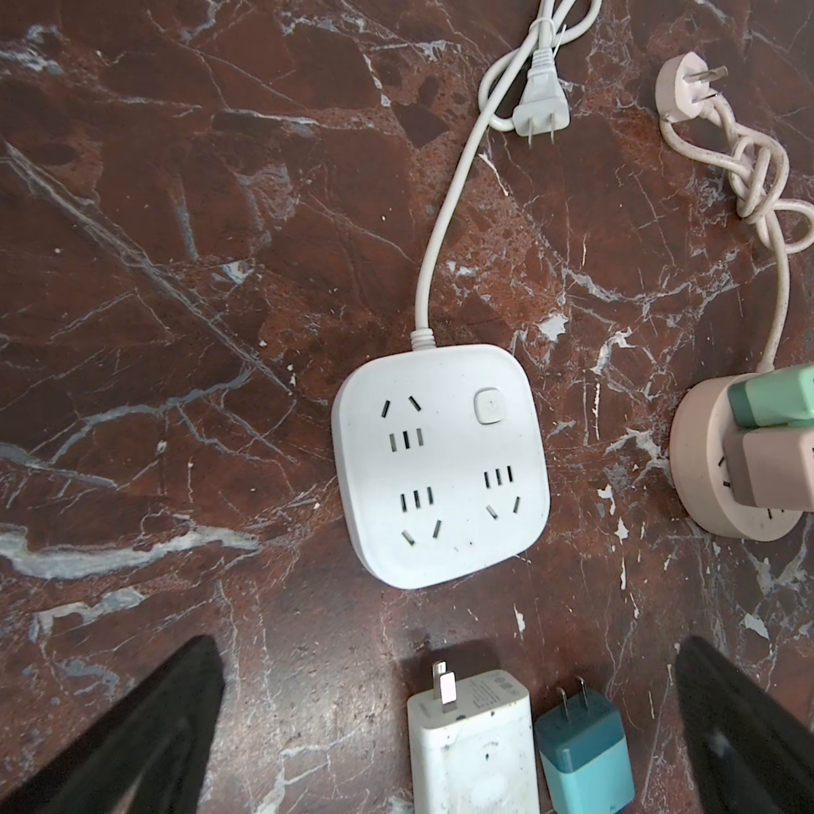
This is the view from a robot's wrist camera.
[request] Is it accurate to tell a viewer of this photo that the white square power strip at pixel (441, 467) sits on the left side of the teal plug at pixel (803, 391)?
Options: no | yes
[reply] yes
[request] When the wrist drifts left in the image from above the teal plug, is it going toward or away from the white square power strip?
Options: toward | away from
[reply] toward
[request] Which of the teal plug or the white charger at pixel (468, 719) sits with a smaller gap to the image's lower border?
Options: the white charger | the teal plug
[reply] the white charger
